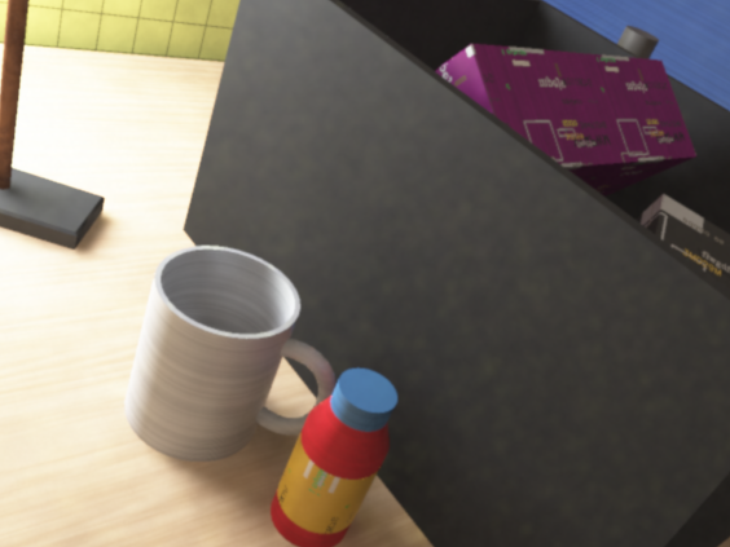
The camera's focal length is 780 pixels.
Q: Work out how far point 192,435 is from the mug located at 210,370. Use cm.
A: 4.8
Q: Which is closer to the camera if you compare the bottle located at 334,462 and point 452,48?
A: bottle located at 334,462
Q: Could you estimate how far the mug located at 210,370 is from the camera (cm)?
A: 39.1
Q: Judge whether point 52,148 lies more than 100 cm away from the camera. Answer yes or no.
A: No.
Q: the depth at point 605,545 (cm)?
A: 34.9
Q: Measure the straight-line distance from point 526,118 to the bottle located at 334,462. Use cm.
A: 20.5
